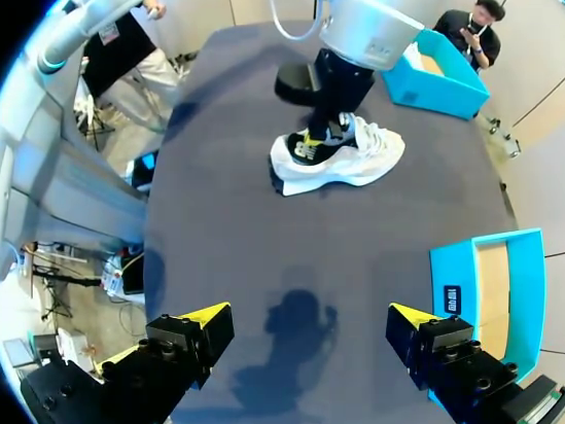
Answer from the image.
How far away from the viewer does the shoe at <355, 157> sit?
(A) 19.2 cm (B) 35.7 cm
Answer: B
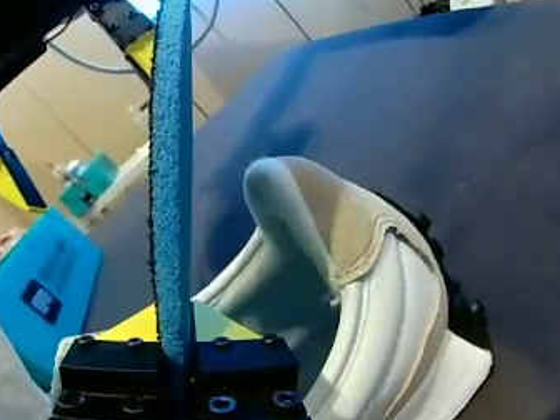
How far away from the viewer does the shoe at <384, 295> sit?
(A) 8.5 cm (B) 16.4 cm
Answer: A
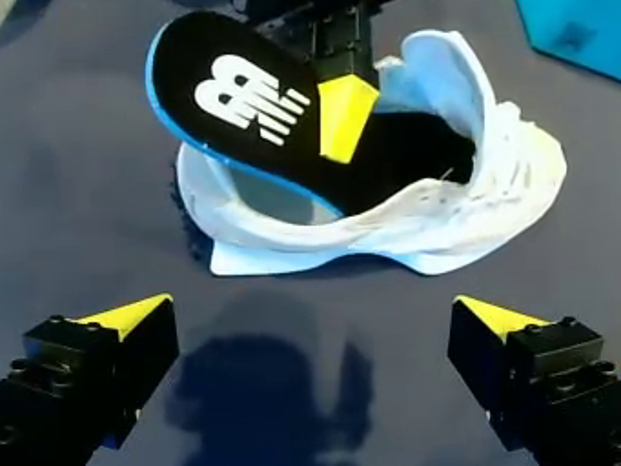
How far away from the viewer does the shoe at <454, 219> sit?
(A) 34.4 cm (B) 54.7 cm (C) 21.7 cm
Answer: C
